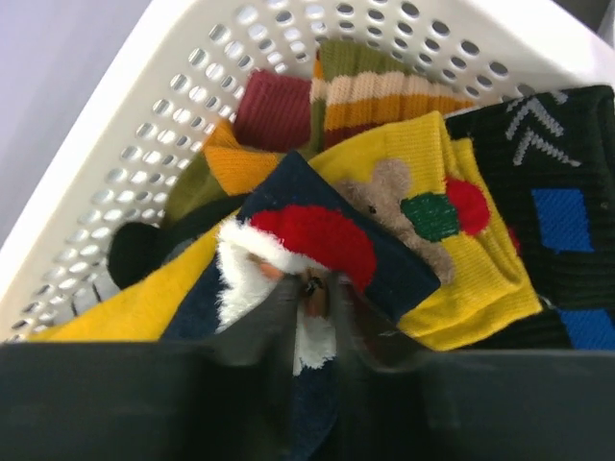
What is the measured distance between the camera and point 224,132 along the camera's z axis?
0.168 meters

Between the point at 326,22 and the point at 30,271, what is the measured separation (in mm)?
155

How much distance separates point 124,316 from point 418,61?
14.9cm

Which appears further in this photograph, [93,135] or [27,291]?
[27,291]

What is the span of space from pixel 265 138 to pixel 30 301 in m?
0.129

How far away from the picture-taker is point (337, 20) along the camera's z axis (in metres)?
0.136

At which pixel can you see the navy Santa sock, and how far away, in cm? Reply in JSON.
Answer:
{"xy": [289, 206], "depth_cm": 12.1}

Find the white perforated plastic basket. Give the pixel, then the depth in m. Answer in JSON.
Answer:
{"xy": [184, 126], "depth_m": 0.162}

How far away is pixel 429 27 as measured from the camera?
11.7 cm

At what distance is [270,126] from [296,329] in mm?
99

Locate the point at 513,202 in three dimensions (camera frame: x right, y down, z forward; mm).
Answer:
(65, -9, 121)

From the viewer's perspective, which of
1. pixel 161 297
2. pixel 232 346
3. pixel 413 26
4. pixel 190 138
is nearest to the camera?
pixel 232 346

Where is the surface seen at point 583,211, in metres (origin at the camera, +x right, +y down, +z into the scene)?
(0.082, -0.006, 0.112)

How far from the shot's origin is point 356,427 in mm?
63

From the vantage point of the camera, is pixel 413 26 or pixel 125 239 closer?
pixel 413 26

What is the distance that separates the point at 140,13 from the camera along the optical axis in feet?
0.601

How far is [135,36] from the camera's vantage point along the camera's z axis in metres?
0.121

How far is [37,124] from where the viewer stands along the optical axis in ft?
0.635

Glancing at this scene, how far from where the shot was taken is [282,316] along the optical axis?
0.097 m
